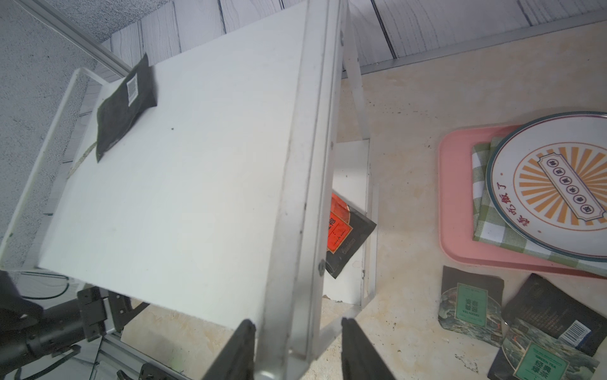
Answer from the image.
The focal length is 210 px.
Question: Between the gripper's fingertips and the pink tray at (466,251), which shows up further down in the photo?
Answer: the gripper's fingertips

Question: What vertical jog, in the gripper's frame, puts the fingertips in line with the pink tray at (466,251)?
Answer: down 5.0 inches

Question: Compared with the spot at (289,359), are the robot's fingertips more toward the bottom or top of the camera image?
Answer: top

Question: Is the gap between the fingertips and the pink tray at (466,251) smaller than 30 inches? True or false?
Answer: true

